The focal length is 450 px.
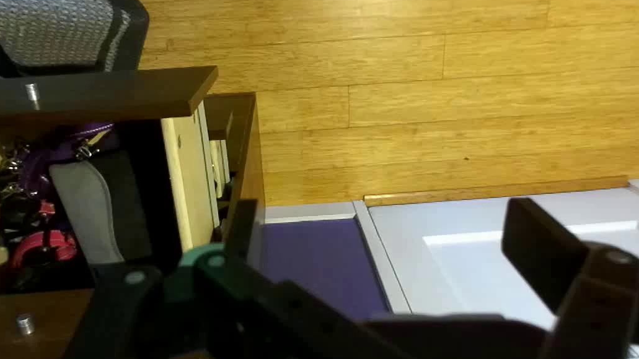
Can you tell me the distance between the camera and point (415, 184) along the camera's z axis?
158.2 centimetres

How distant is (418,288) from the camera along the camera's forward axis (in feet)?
3.956

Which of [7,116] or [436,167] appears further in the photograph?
[436,167]

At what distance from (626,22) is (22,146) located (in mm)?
1647

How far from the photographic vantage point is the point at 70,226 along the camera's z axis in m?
0.605

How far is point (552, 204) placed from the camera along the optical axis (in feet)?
5.271

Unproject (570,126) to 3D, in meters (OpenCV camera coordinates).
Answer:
(0.835, -0.178, 1.561)

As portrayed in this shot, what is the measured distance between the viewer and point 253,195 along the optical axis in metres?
1.024

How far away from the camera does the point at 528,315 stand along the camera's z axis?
1122mm

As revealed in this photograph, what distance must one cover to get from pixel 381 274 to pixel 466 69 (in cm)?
70.0

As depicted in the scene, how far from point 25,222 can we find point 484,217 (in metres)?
1.318

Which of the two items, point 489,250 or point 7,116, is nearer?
point 7,116

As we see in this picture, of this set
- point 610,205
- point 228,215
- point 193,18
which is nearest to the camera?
point 228,215

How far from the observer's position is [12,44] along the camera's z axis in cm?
109.3

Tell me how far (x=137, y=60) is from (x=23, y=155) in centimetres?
83.2

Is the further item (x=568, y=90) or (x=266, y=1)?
(x=568, y=90)

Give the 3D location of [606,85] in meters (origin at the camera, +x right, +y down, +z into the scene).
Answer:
(0.925, -0.307, 1.515)

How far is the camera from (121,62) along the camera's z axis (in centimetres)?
131.9

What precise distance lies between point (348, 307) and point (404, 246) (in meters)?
0.321

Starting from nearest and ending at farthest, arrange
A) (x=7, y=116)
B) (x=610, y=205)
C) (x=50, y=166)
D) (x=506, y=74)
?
(x=7, y=116) < (x=50, y=166) < (x=506, y=74) < (x=610, y=205)

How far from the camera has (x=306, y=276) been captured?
4.080 feet

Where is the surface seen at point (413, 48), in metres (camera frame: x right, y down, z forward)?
(0.288, -0.403, 1.402)

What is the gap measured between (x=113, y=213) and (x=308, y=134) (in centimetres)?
94.0
